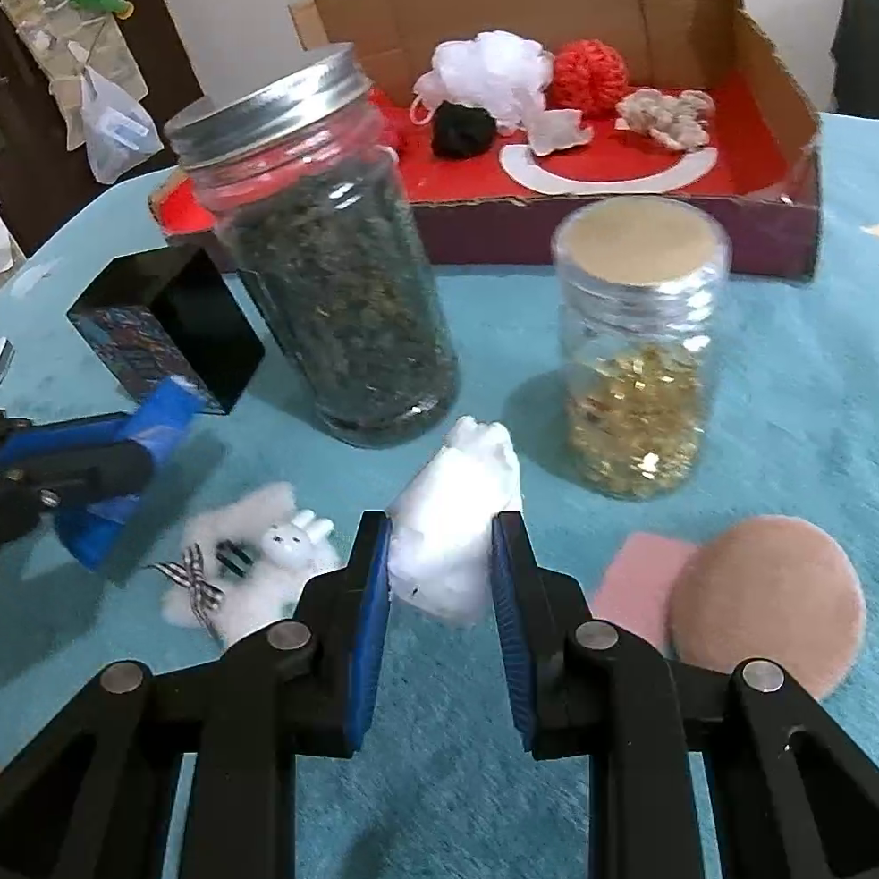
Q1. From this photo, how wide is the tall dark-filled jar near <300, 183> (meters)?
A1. About 0.052 m.

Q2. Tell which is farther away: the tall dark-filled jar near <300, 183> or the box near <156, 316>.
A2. The box is further away.

